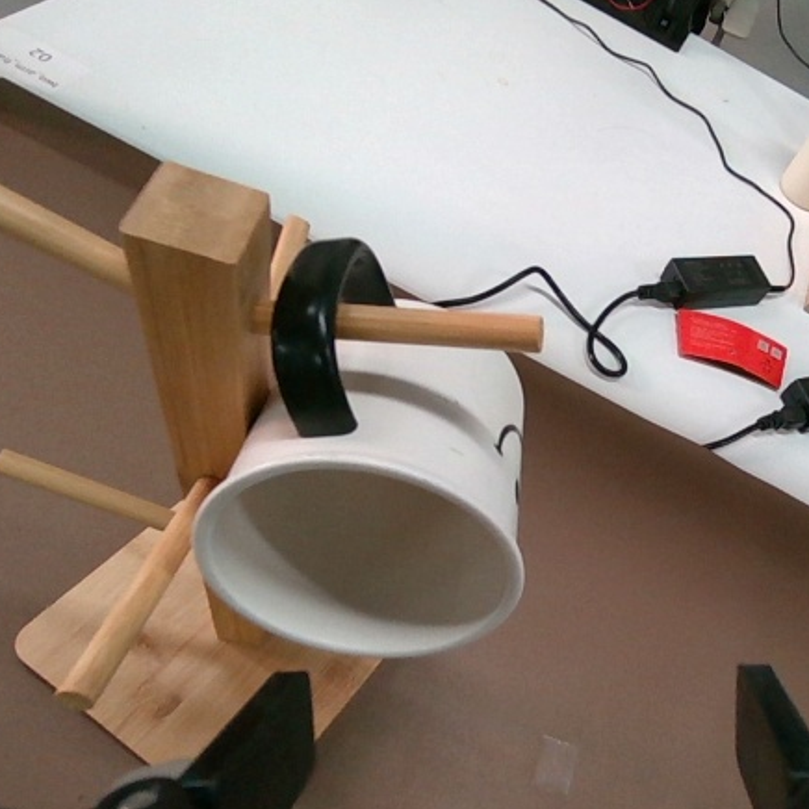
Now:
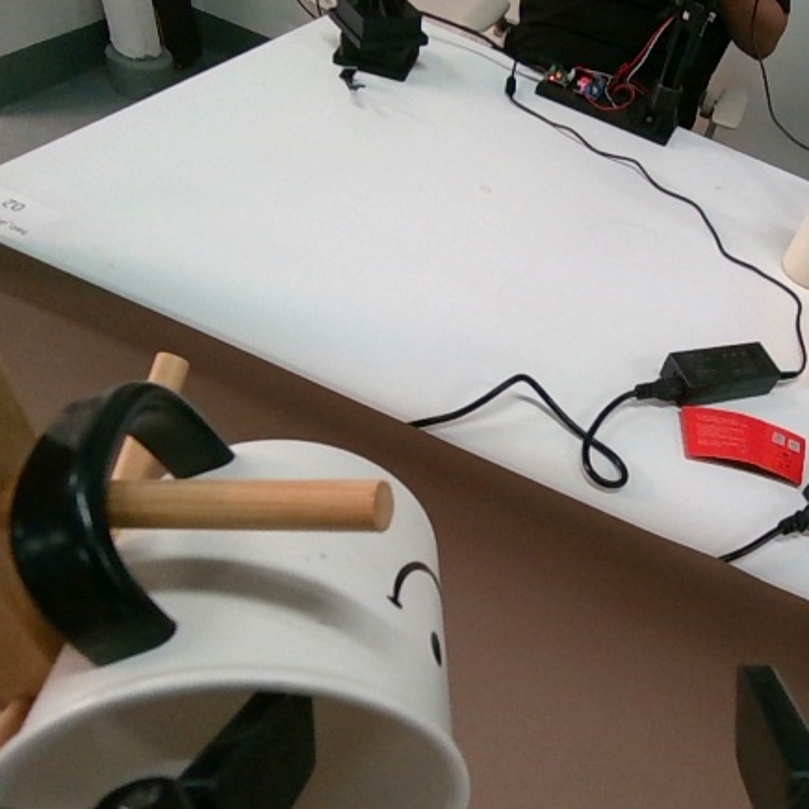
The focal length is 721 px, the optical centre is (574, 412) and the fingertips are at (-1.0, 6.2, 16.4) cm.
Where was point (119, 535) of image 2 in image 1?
[338, 344]
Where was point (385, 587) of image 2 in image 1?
[495, 435]
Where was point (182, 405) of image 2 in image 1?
[375, 258]
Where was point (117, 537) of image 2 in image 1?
[337, 346]
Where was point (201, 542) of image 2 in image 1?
[381, 361]
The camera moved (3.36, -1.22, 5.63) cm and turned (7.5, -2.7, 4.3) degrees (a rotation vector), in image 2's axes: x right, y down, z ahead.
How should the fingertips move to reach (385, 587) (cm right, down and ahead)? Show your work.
Match in image 1: (495, 435)
Lens distortion: small
With the camera's turn undone = (495, 435) rotated by (-7.5, 2.7, -4.3) degrees = (534, 535)
Shift in x = 534 - 385 = 149 px
Pixels from centre = 534 - 574 = -40 px
Depth = (focal length * move right - pixels from centre * move ahead) / shift = (721 * 3.36 - (-40) * 5.63) / 149 = (2422.56 - (-225.2)) / 149 = 2647.76 / 149 = 17.8 cm
Right of the camera = (x - centre x) * depth / focal length = (385 - 574) * 17.8 / 721 = -4.7 cm
Down from the camera = (y - centre y) * depth / focal length = (587 - 412) * 17.8 / 721 = 4.3 cm
From the fingertips = (right, down, depth) - fingertips = (-4.7, 4.3, 17.8) - (-1.0, 6.2, 16.4) = (-3.7, -1.9, 1.4) cm
Is that point where the fingertips would close? no
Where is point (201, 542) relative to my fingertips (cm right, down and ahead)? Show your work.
Match in image 1: (381, 361)
Lens distortion: small
With the camera's turn undone = (381, 361) rotated by (-7.5, 2.7, -4.3) degrees = (417, 469)
Shift in x = 417 - 201 = 216 px
Pixels from centre = 417 - 574 = -157 px
Depth = (focal length * move right - pixels from centre * move ahead) / shift = (721 * 3.36 - (-157) * 5.63) / 216 = (2422.56 - (-883.91)) / 216 = 3306.47 / 216 = 15.3 cm
Right of the camera = (x - centre x) * depth / focal length = (201 - 574) * 15.3 / 721 = -7.9 cm
Down from the camera = (y - centre y) * depth / focal length = (542 - 412) * 15.3 / 721 = 2.8 cm
From the fingertips = (right, down, depth) - fingertips = (-7.9, 2.8, 15.3) - (-1.0, 6.2, 16.4) = (-6.9, -3.4, -1.1) cm
Is that point where the fingertips would close? no
